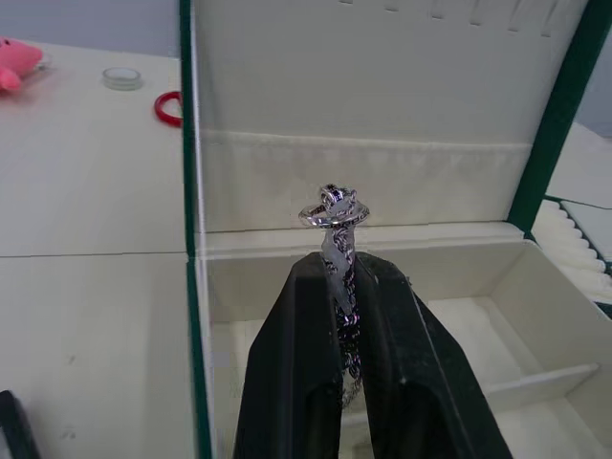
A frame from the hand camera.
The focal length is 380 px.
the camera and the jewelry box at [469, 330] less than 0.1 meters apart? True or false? false
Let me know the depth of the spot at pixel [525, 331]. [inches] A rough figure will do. 10 inches
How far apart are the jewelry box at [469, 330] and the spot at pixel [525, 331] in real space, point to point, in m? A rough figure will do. 0.04 meters
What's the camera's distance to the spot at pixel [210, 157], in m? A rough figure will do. 0.18 meters
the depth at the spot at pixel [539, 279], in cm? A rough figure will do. 25 centimeters
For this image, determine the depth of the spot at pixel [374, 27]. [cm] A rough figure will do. 18 centimeters
